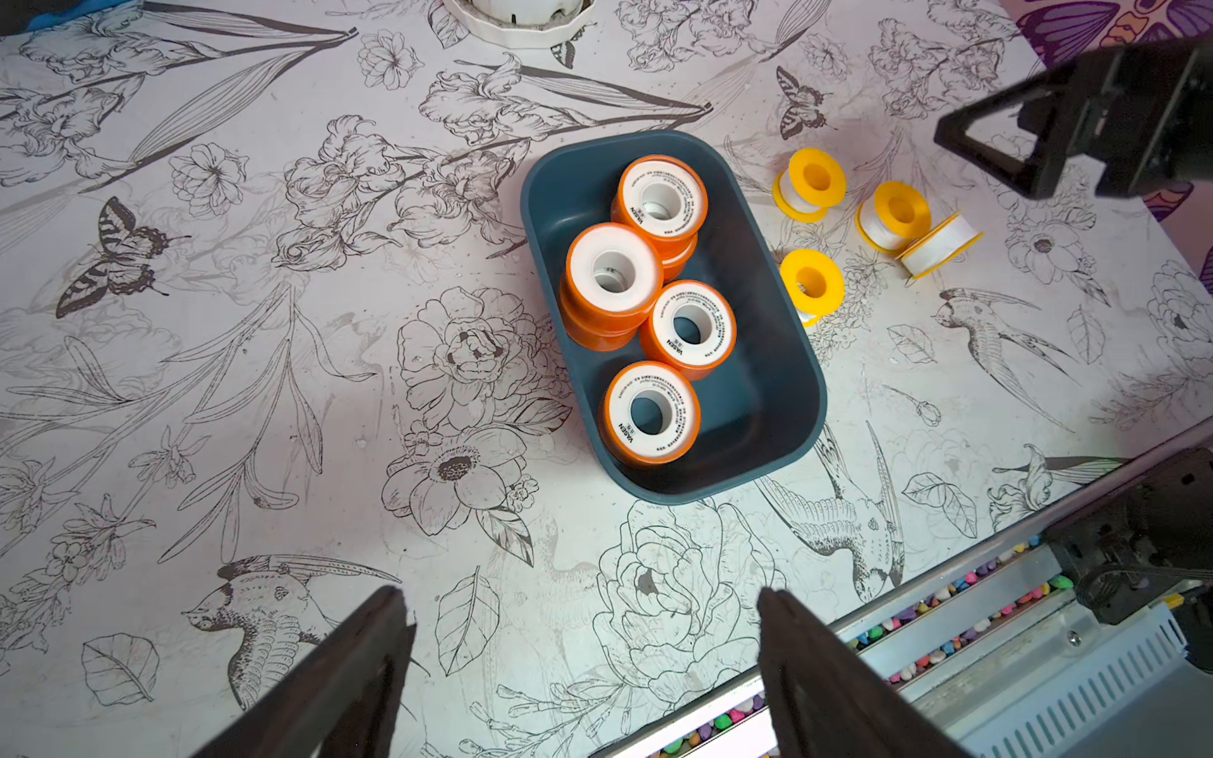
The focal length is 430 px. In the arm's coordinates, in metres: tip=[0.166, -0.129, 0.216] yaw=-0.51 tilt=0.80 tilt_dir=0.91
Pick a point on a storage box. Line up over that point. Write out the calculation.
Storage box: at (774, 367)
Spot straight below the gripper: (540, 552)
Gap right in the picture ~ 0.168 m
Gap up in the picture ~ 0.122 m
Picture right, in the arm's axes = (cos(yaw), sin(yaw)) = (cos(-0.51), sin(-0.51)) = (0.873, -0.488)
Picture up, in the arm's axes = (-sin(yaw), cos(yaw)) = (0.488, 0.873)
Move = gap right * picture right + gap up * picture up = 0.168 * (0.873, -0.488) + 0.122 * (0.488, 0.873) = (0.206, 0.025) m
New position = tip + move = (0.166, -0.129) + (0.206, 0.025) = (0.372, -0.104) m
Distance to move = sqrt(0.206**2 + 0.025**2) = 0.208 m
Already lined up (within 0.02 m)? 0.208 >= 0.02, so no
